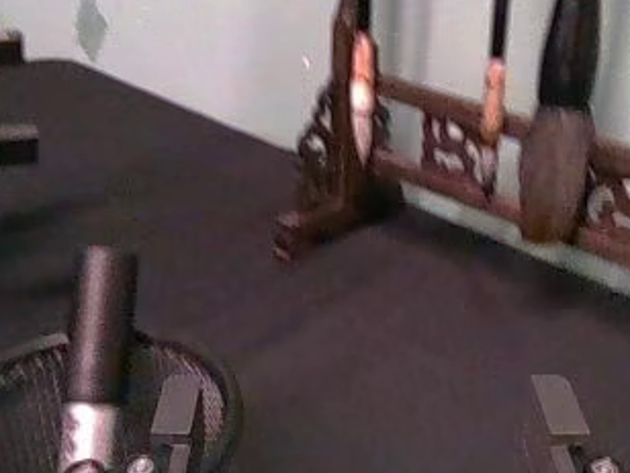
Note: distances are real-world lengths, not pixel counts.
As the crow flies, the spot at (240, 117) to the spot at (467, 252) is 10.4 inches.
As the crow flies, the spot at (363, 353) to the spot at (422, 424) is 2.2 inches.
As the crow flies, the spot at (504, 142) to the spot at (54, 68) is 22.9 inches.
